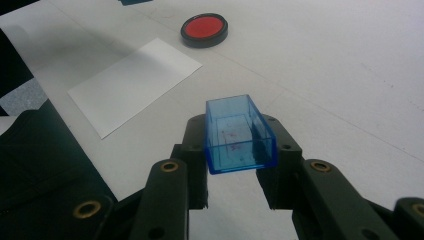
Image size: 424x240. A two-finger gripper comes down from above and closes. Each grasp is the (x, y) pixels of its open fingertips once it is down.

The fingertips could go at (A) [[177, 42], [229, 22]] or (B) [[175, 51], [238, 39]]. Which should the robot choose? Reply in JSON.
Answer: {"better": "A", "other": "slips"}

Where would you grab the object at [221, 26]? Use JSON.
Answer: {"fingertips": [[175, 38], [235, 27]]}

